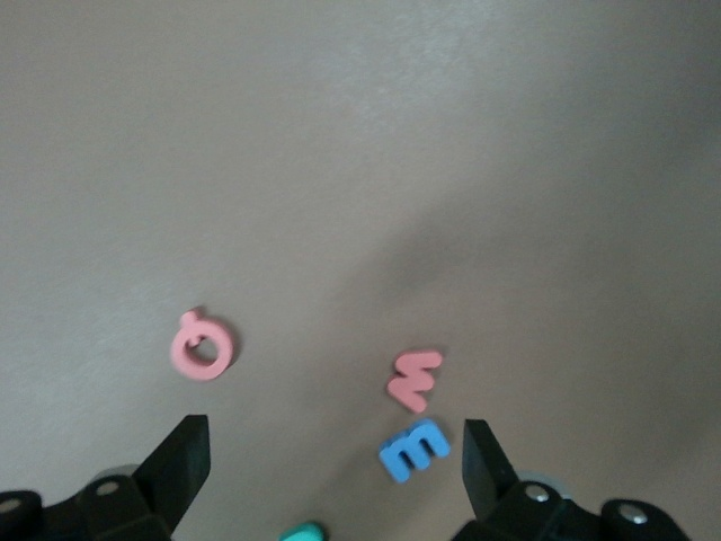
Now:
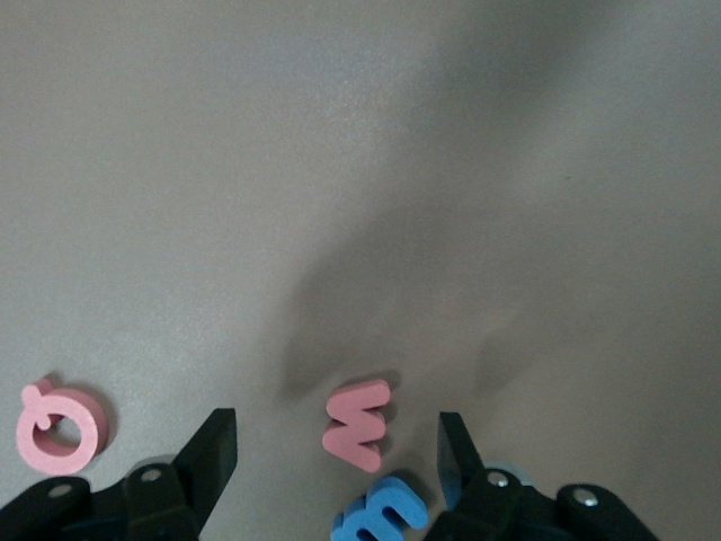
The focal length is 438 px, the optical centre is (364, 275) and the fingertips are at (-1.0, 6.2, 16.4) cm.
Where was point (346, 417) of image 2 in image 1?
[407, 371]
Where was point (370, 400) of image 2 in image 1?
[427, 362]
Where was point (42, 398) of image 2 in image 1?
[197, 322]
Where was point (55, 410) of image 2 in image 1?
[205, 332]
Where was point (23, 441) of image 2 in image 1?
[176, 350]
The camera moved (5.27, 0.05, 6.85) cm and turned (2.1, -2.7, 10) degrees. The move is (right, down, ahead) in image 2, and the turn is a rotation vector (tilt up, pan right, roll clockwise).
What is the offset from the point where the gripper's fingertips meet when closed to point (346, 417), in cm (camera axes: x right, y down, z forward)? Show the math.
In image 1: (407, 371)
Lens distortion: small
Corrected for the turn = (407, 371) rotated by (-2.1, 2.7, -10) degrees = (446, 378)
Shift in x = 446 - 346 = 100 px
Pixels from centre = 446 - 364 = 82 px
Depth = (focal length × move right - pixels from centre × move ahead) / shift = (438 × 5.27 - 82 × 6.85) / 100 = (2308.26 - 561.7) / 100 = 1746.56 / 100 = 17.5 cm
Right of the camera = (x - centre x) × depth / focal length = (346 - 364) × 17.5 / 438 = -0.7 cm
Down from the camera = (y - centre y) × depth / focal length = (417 - 275) × 17.5 / 438 = 5.7 cm
From the fingertips = (right, down, depth) - fingertips = (-0.7, 5.7, 17.5) - (-1.0, 6.2, 16.4) = (0.3, -0.5, 1.1) cm
Between the fingers? maybe
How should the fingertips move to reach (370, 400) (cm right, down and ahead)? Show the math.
In image 1: (427, 362)
Lens distortion: small
Corrected for the turn = (427, 362) rotated by (-2.1, 2.7, -10) degrees = (465, 365)
Shift in x = 465 - 370 = 95 px
Pixels from centre = 465 - 364 = 101 px
Depth = (focal length × move right - pixels from centre × move ahead) / shift = (438 × 5.27 - 101 × 6.85) / 95 = (2308.26 - 691.85) / 95 = 1616.41 / 95 = 17.0 cm
Right of the camera = (x - centre x) × depth / focal length = (370 - 364) × 17.0 / 438 = 0.2 cm
Down from the camera = (y - centre y) × depth / focal length = (400 - 275) × 17.0 / 438 = 4.9 cm
From the fingertips = (right, down, depth) - fingertips = (0.2, 4.9, 17.0) - (-1.0, 6.2, 16.4) = (1.2, -1.3, 0.6) cm
Between the fingers? maybe
